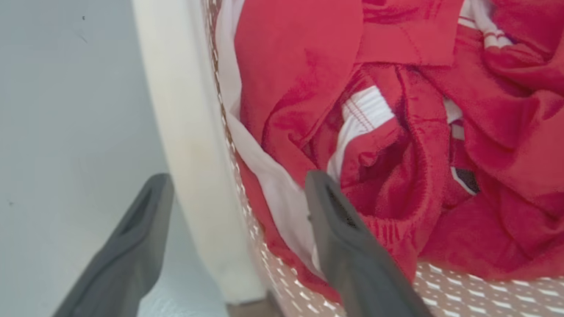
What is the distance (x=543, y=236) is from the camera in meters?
0.175

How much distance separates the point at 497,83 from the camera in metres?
0.194

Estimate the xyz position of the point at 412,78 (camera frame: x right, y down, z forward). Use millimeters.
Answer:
(65, -40, 186)

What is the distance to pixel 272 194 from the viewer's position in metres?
0.151

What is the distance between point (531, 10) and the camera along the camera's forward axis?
0.636 feet

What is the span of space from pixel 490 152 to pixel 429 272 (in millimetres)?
65

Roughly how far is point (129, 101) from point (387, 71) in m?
0.141

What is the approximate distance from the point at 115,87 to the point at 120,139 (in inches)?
1.23

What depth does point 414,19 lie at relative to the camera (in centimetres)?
18.9

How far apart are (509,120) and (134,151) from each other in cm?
19.1

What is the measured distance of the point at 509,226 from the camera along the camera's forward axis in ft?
0.597

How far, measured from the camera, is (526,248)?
6.94 inches

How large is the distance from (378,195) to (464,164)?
5.3 cm

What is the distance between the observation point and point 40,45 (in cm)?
19.6

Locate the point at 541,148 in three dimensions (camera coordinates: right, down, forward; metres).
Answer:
(0.116, -0.005, 0.171)

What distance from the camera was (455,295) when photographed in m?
0.164

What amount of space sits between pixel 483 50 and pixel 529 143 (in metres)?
0.059

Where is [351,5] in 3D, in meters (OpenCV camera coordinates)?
(0.032, -0.070, 0.169)
